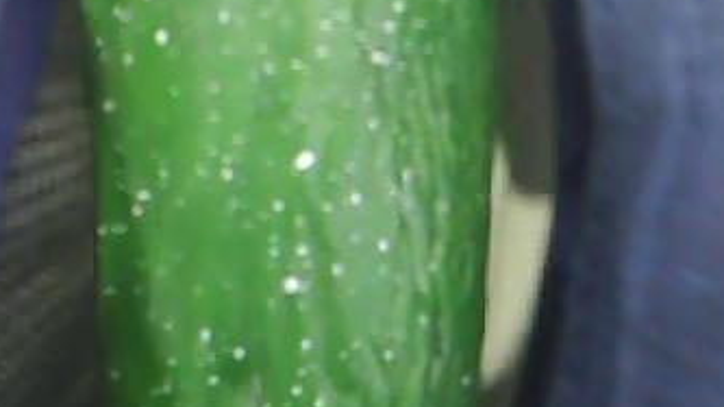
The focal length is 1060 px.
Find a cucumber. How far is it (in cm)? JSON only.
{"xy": [281, 347], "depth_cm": 9.3}
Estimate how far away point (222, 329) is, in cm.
9.3
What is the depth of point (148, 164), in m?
0.093
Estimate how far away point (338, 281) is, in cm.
9.2
